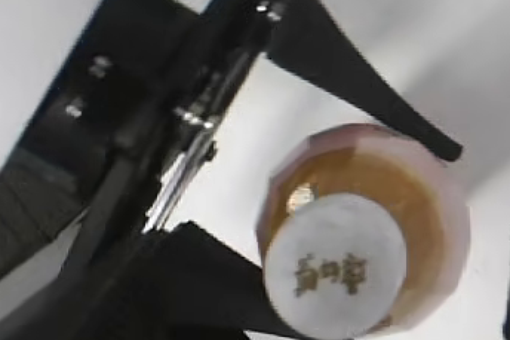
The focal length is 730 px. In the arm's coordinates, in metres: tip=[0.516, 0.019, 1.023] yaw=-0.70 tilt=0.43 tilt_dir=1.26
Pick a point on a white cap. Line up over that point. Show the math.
White cap: at (337, 256)
Spot straight below the gripper: (363, 245)
Gap right in the picture: about -0.006 m
Gap up in the picture: about -0.002 m
Picture right, in the arm's axes = (cos(yaw), sin(yaw)) = (cos(-0.70), sin(-0.70)) = (0.765, -0.644)
Picture up, in the arm's axes = (-sin(yaw), cos(yaw)) = (0.644, 0.765)
Move = gap right * picture right + gap up * picture up = -0.006 * (0.765, -0.644) + (-0.002) * (0.644, 0.765) = (-0.006, 0.002) m
Target = tip + move = (0.516, 0.019) + (-0.006, 0.002) = (0.510, 0.021) m
Distance to move = sqrt((-0.006)^2 + 0.002^2) = 0.006 m
Lined up before moving (within 0.02 m)? 0.006 < 0.02, so yes
